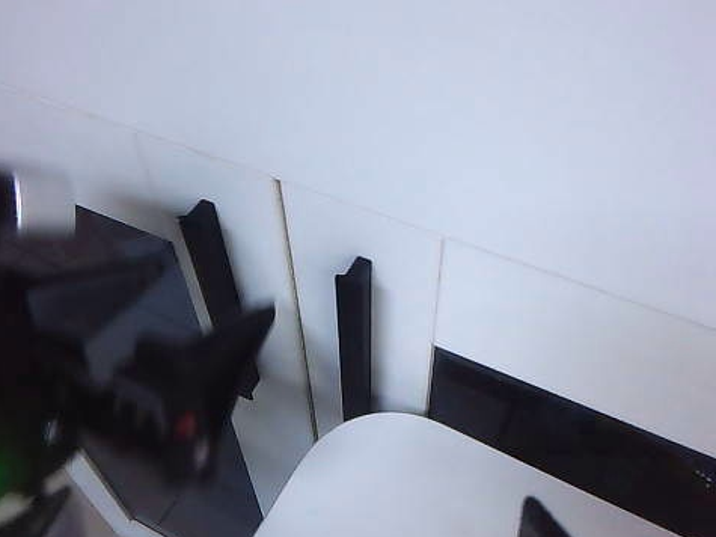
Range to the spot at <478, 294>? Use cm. ~26.0 cm
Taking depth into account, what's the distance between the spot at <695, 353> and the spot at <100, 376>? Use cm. ~20.5 cm
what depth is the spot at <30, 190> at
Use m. ~0.224 m
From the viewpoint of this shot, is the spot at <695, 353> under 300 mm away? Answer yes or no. yes
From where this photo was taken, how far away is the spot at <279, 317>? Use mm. ~346 mm
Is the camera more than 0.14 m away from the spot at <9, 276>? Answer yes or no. yes
